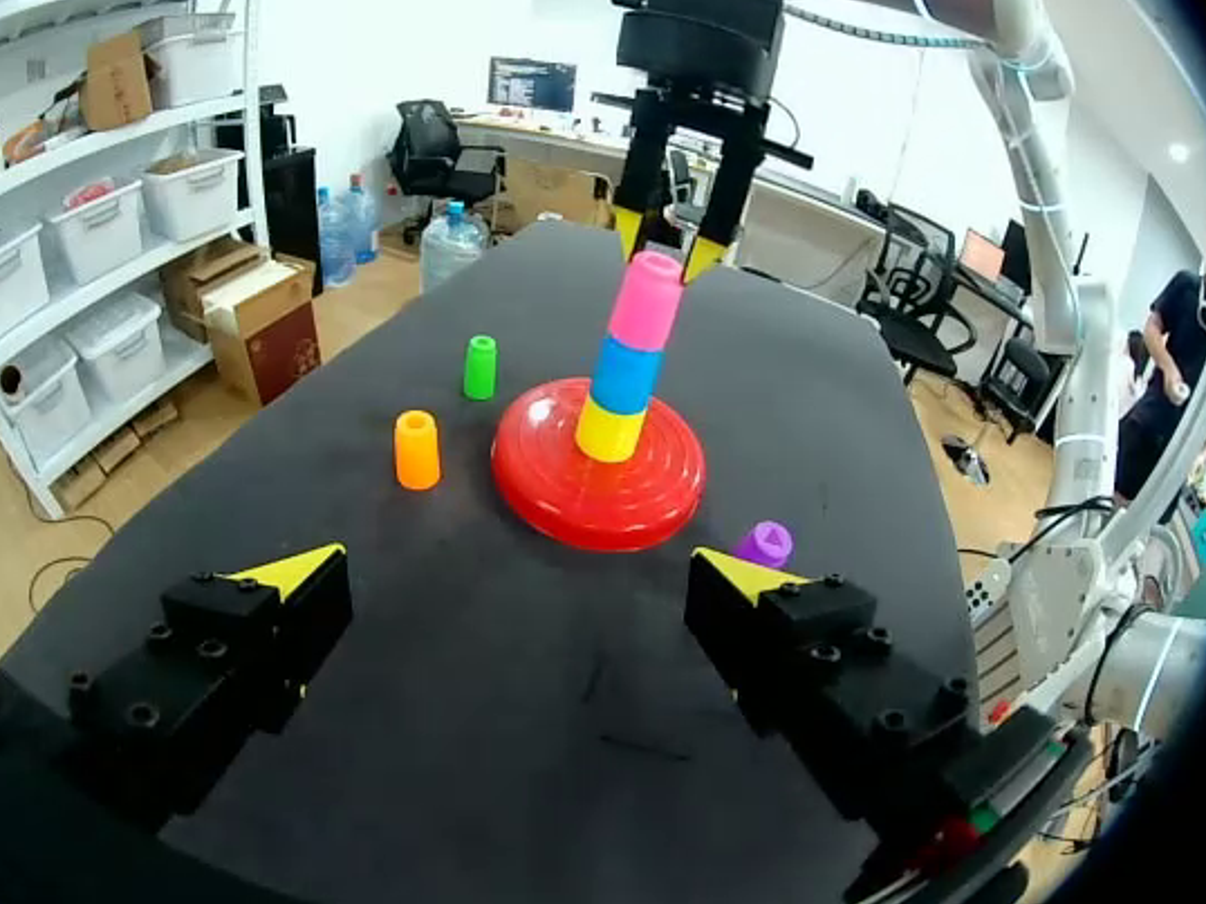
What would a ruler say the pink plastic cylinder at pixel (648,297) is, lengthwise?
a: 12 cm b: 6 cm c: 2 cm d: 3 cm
b
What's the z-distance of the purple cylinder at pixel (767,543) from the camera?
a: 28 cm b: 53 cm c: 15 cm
a
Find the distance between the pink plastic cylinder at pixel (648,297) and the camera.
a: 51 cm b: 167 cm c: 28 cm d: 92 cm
c
